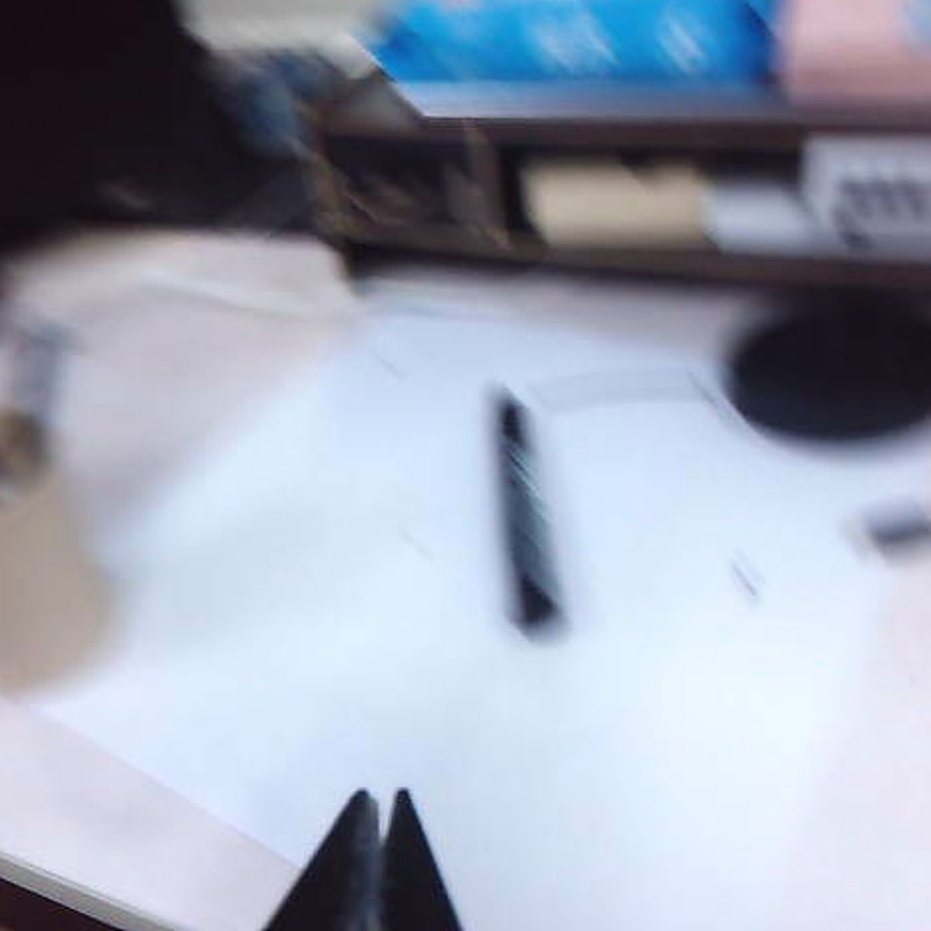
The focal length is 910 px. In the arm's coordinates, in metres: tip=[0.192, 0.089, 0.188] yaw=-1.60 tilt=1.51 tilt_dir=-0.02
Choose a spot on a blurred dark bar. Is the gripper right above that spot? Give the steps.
Blurred dark bar: pixel (522, 514)
Spot straight below the gripper: below the picture
Offset right in the picture ~ 0.004 m
Offset up in the picture ~ 0.221 m
Picture right, in the arm's axes = (cos(yaw), sin(yaw)) = (cos(-1.60), sin(-1.60)) = (-0.029, -1.000)
Picture up, in the arm's axes = (-sin(yaw), cos(yaw)) = (1.000, -0.029)
Move = offset right * picture right + offset up * picture up = 0.004 * (-0.029, -1.000) + 0.221 * (1.000, -0.029) = (0.221, -0.010) m
New position = tip + move = (0.192, 0.089) + (0.221, -0.010) = (0.413, 0.079) m
Length of the move = sqrt(0.221**2 + (-0.010)**2) = 0.221 m
Lined up (within 0.02 m)? 0.221 >= 0.02, so no
